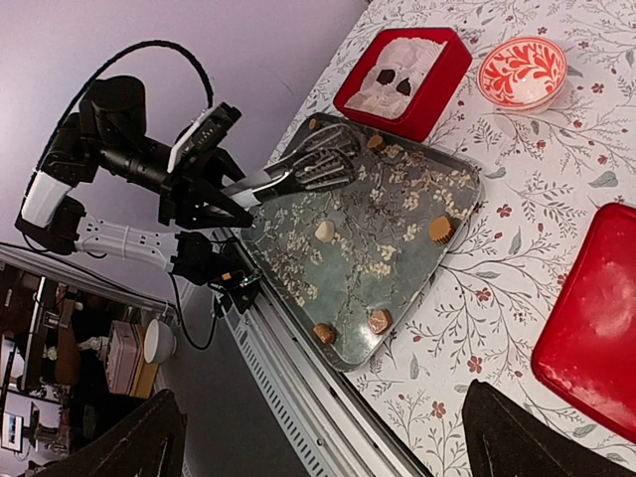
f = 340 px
Of the red lid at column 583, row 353 and the tray at column 381, row 258, the object farther from the gripper's fingertips is the tray.
As the camera sees it, getting the red box at column 429, row 101 to the tray at column 381, row 258 takes a move of 73 mm to the left, 216 mm down and 8 mm forward.
